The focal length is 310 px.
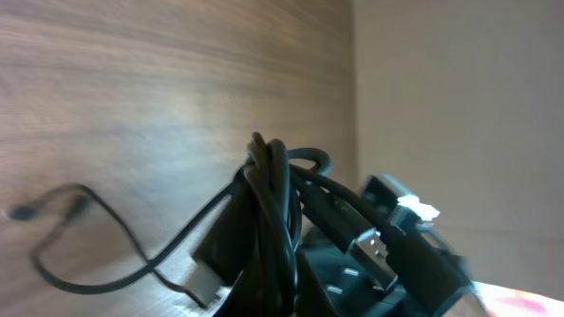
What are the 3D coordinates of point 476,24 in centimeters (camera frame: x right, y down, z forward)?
(45.3, -31.4, 70.8)

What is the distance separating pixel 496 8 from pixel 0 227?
0.921 meters

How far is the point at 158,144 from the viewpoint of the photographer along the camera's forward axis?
35.7cm

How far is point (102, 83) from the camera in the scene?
0.303 meters

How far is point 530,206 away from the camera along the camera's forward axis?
2.296ft

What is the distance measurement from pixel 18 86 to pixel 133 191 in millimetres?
138

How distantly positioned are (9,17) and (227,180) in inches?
11.46

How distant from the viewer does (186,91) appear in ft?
1.274

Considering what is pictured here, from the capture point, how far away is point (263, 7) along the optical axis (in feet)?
1.681

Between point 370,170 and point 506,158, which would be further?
point 370,170

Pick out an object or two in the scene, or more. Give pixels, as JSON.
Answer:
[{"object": "silver USB plug", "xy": [376, 254]}]

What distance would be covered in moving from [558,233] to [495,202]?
0.430 ft

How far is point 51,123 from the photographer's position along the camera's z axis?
0.882 feet

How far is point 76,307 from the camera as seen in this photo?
0.290 meters

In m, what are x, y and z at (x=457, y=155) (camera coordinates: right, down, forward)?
(0.439, -0.008, 0.768)

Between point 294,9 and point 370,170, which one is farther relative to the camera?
point 370,170

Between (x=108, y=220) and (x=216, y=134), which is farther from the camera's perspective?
(x=216, y=134)

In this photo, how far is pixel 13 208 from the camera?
9.81 inches
